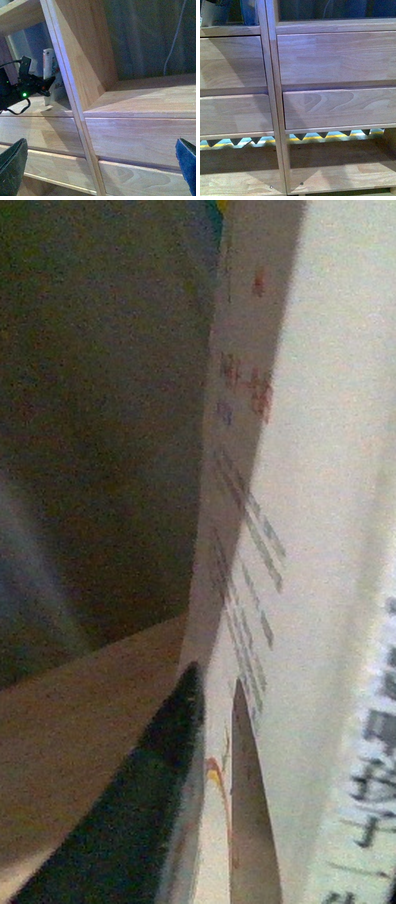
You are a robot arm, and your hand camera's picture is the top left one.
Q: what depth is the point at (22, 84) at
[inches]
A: Roughly 19.7 in
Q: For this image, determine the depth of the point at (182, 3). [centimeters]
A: Roughly 63.3 cm
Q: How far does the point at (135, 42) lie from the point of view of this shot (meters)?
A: Roughly 0.759 m
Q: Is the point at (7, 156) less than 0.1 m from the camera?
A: Yep
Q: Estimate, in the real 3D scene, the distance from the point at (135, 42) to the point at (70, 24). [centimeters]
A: Roughly 35.4 cm
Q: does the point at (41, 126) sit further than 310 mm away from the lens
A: Yep
